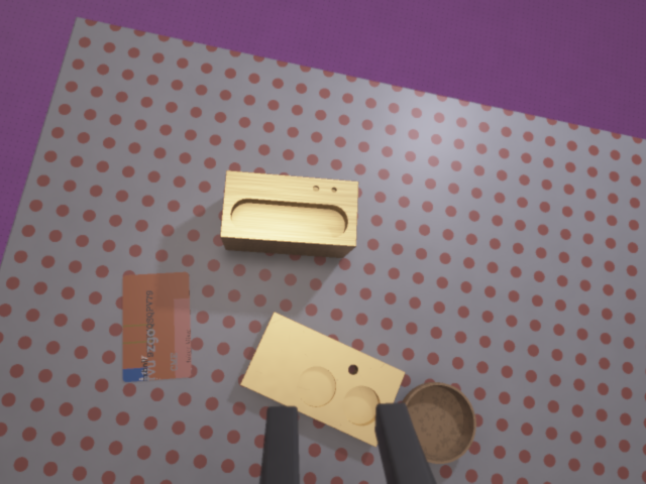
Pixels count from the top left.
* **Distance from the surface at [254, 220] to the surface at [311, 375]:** 134 mm
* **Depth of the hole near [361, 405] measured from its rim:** 9 mm
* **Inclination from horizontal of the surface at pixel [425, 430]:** 0°
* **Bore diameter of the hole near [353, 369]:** 9 mm
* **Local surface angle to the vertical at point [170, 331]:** 90°
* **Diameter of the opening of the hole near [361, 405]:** 31 mm
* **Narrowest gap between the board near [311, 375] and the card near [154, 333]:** 40 mm
